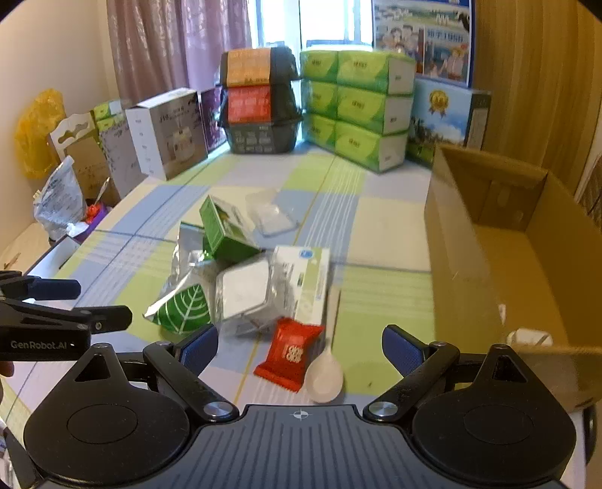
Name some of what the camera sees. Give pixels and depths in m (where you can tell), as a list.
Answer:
- white spoon (324, 376): 0.246 m
- clear tray (269, 214)
- white-green flat box (307, 275): 0.319 m
- open cardboard box (508, 241): 0.375 m
- green carton (222, 230): 0.330 m
- white block (245, 290): 0.271 m

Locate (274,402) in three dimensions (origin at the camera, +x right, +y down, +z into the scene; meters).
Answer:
(-0.022, 0.128, 0.231)

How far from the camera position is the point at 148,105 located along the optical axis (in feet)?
1.511

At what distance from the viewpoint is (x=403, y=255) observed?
0.368 metres

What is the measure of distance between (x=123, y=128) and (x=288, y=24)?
106.4 cm

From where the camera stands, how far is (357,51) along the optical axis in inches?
16.47

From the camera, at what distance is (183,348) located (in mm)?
92

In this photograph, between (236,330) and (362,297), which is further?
(362,297)

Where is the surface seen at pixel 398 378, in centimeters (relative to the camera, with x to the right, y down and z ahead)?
(9.4, 11.3, 24.2)

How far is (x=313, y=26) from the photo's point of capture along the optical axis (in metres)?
1.229

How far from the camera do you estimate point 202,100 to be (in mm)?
563

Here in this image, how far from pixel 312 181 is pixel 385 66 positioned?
26.2 centimetres

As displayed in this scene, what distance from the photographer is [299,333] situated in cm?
25.1

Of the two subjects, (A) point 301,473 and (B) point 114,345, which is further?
(B) point 114,345

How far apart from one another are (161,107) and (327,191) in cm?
38.7

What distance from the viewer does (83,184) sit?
0.998m

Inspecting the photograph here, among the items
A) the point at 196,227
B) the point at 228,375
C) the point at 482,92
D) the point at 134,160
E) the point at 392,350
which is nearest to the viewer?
the point at 392,350

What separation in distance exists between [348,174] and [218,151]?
1.167 ft
